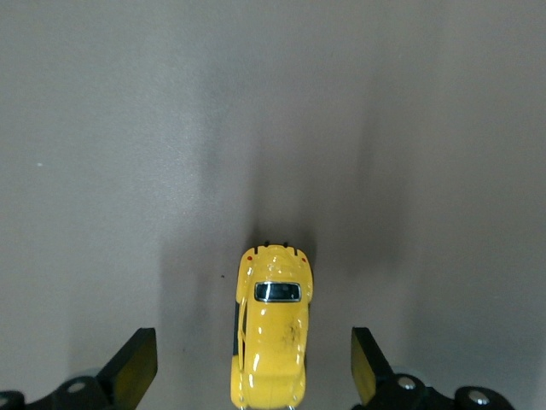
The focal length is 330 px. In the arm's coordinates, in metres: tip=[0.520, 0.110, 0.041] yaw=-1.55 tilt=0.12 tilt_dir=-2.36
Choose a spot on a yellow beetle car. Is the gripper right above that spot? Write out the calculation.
Yellow beetle car: pixel (274, 296)
Where the gripper would land: (254, 319)
Gap right in the picture: about 0.011 m
Gap up in the picture: about 0.012 m
Picture right, in the arm's axes = (cos(yaw), sin(yaw)) = (cos(-1.55), sin(-1.55)) = (0.021, -1.000)
Picture up, in the arm's axes = (-sin(yaw), cos(yaw)) = (1.000, 0.021)
Move = gap right * picture right + gap up * picture up = 0.011 * (0.021, -1.000) + 0.012 * (1.000, 0.021) = (0.012, -0.011) m
Target = tip + move = (0.520, 0.110) + (0.012, -0.011) = (0.532, 0.099) m
Length of the move = sqrt(0.012^2 + (-0.011)^2) = 0.016 m
Lined up (within 0.02 m)? 0.016 < 0.02, so yes
